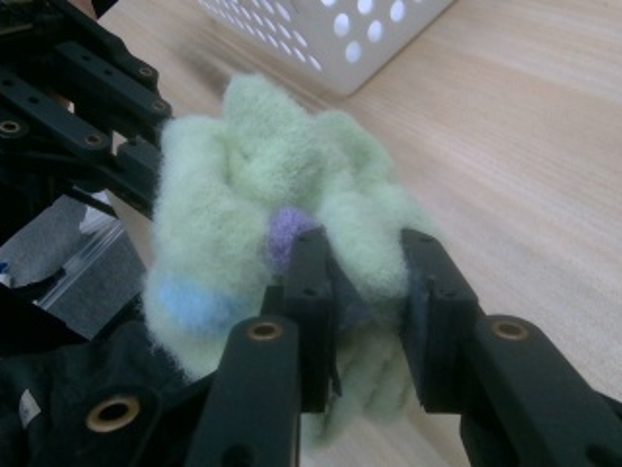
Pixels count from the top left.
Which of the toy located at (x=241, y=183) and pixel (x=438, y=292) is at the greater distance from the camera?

The toy located at (x=241, y=183)

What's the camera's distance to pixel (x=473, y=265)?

Approx. 153 mm

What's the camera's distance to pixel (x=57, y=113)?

Approx. 140 mm

